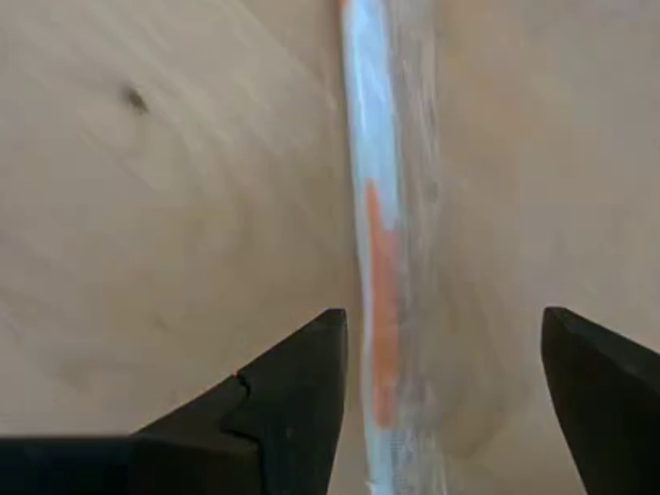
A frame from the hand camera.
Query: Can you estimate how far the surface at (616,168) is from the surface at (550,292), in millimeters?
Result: ~37 millimeters
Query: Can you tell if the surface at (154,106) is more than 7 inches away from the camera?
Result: no
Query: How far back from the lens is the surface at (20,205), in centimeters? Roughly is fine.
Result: ~12 centimeters
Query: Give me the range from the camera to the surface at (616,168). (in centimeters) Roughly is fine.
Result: ~13 centimeters
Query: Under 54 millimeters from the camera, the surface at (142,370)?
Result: no
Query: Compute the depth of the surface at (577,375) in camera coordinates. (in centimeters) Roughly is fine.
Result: ~8 centimeters
